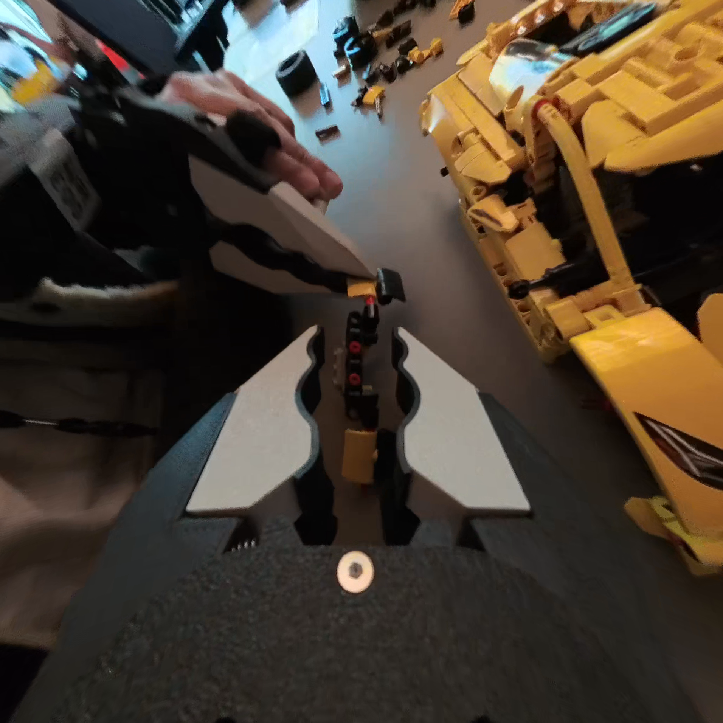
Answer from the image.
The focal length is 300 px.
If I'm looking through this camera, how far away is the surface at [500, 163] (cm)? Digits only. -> 13.2
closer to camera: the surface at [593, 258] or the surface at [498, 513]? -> surface at [498, 513]
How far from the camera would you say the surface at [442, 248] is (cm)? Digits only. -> 18.8
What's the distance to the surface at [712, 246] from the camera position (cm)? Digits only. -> 9.1
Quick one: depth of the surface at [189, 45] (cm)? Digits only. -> 69.4
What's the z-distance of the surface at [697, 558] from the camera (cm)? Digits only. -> 7.4
